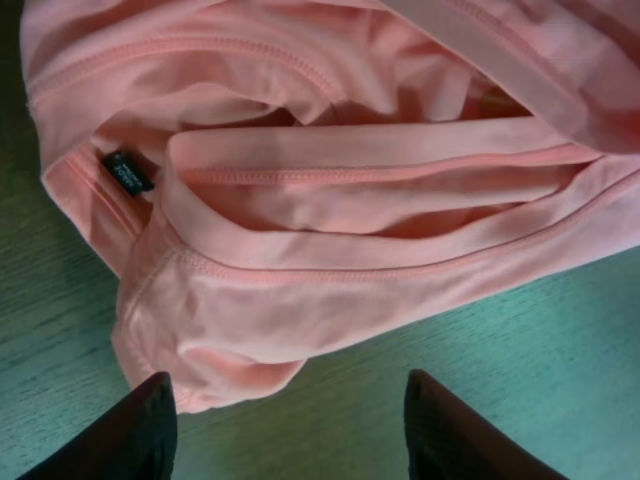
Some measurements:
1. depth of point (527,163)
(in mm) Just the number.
188
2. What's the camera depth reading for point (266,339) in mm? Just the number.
166
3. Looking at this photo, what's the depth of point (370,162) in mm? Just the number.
164
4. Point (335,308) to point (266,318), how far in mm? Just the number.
29
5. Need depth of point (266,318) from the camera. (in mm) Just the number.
164
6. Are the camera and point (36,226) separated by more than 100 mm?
Yes
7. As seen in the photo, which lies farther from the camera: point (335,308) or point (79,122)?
point (335,308)
